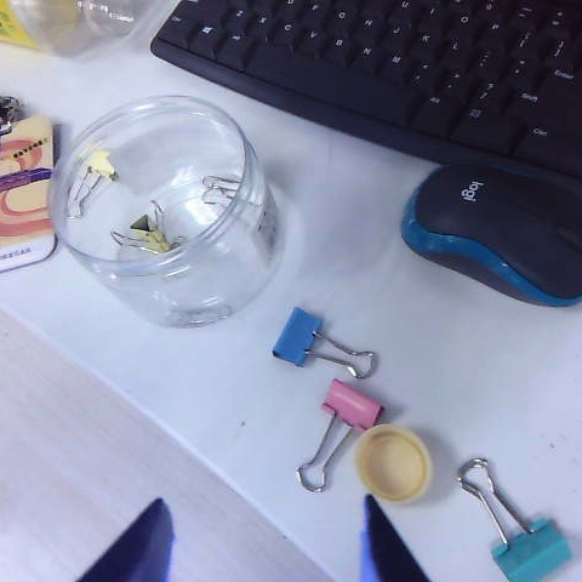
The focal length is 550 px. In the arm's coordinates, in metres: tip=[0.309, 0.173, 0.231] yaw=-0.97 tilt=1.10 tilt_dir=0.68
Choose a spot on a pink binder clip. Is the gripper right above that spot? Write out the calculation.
Pink binder clip: at (344, 403)
Going straight down, the gripper lands at: (354, 574)
Gap right in the image ≈ -0.003 m
Gap up in the image ≈ 0.068 m
Image right, in the arm's axes = (cos(yaw), sin(yaw)) = (cos(-0.97), sin(-0.97)) = (0.565, -0.825)
Image up, in the arm's axes = (-sin(yaw), cos(yaw)) = (0.825, 0.565)
Move = gap right · image right + gap up · image up = -0.003 · (0.565, -0.825) + 0.068 · (0.825, 0.565) = (0.054, 0.041) m
Goal = tip + move = (0.309, 0.173) + (0.054, 0.041) = (0.363, 0.214) m
Distance to move = √(0.054² + 0.041²) = 0.068 m
Lined up (within 0.02 m)? 0.068 ≥ 0.02, so no
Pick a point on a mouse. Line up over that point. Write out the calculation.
Mouse: at (514, 230)
Going straight down, the gripper lands at: (354, 574)
Gap right in the image ≈ 0.077 m
Gap up in the image ≈ 0.136 m
Image right, in the arm's axes = (cos(yaw), sin(yaw)) = (cos(-0.97), sin(-0.97)) = (0.565, -0.825)
Image up, in the arm's axes = (-sin(yaw), cos(yaw)) = (0.825, 0.565)
Move = gap right · image right + gap up · image up = 0.077 · (0.565, -0.825) + 0.136 · (0.825, 0.565) = (0.156, 0.013) m
Goal = tip + move = (0.309, 0.173) + (0.156, 0.013) = (0.465, 0.186) m
Distance to move = √(0.156² + 0.013²) = 0.157 m
Lined up already (within 0.02 m)? 0.157 ≥ 0.02, so no
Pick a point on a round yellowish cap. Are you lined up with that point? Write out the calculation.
Round yellowish cap: at (393, 461)
Going straight down, the gripper lands at: (354, 574)
Gap right in the image ≈ 0.018 m
Gap up in the image ≈ 0.044 m
Image right, in the arm's axes = (cos(yaw), sin(yaw)) = (cos(-0.97), sin(-0.97)) = (0.565, -0.825)
Image up, in the arm's axes = (-sin(yaw), cos(yaw)) = (0.825, 0.565)
Move = gap right · image right + gap up · image up = 0.018 · (0.565, -0.825) + 0.044 · (0.825, 0.565) = (0.046, 0.010) m
Goal = tip + move = (0.309, 0.173) + (0.046, 0.010) = (0.355, 0.183) m
Distance to move = √(0.046² + 0.010²) = 0.047 m
Lined up (within 0.02 m)? 0.047 ≥ 0.02, so no
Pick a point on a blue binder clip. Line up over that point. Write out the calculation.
Blue binder clip: at (302, 330)
Going straight down, the gripper lands at: (354, 574)
Gap right in the image ≈ -0.024 m
Gap up in the image ≈ 0.105 m
Image right, in the arm's axes = (cos(yaw), sin(yaw)) = (cos(-0.97), sin(-0.97)) = (0.565, -0.825)
Image up, in the arm's axes = (-sin(yaw), cos(yaw)) = (0.825, 0.565)
Move = gap right · image right + gap up · image up = -0.024 · (0.565, -0.825) + 0.105 · (0.825, 0.565) = (0.073, 0.079) m
Goal = tip + move = (0.309, 0.173) + (0.073, 0.079) = (0.382, 0.252) m
Distance to move = √(0.073² + 0.079²) = 0.108 m
Lined up already (within 0.02 m)? 0.108 ≥ 0.02, so no
